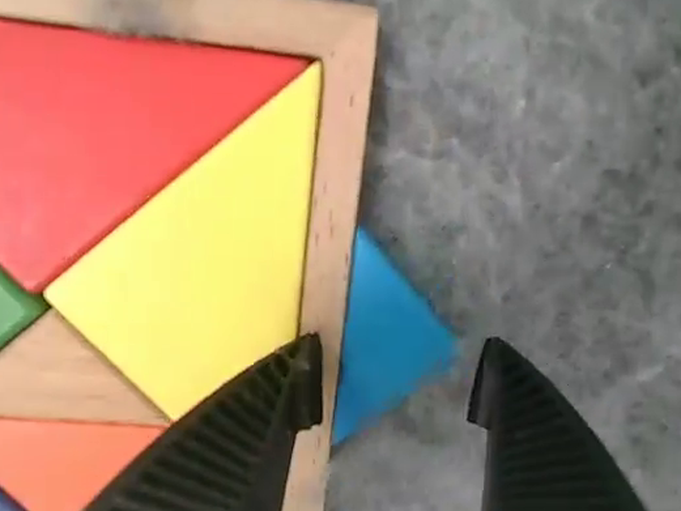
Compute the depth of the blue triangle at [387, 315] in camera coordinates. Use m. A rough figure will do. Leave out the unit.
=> 0.12
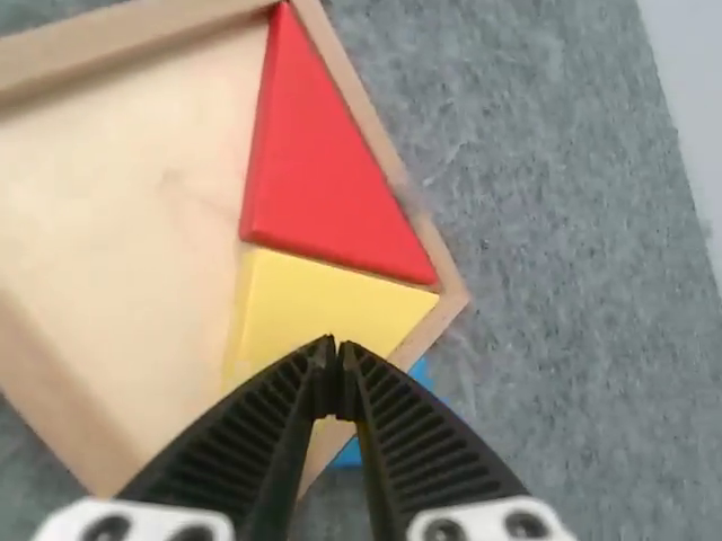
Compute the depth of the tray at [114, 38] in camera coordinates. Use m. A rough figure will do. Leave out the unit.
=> 0.12
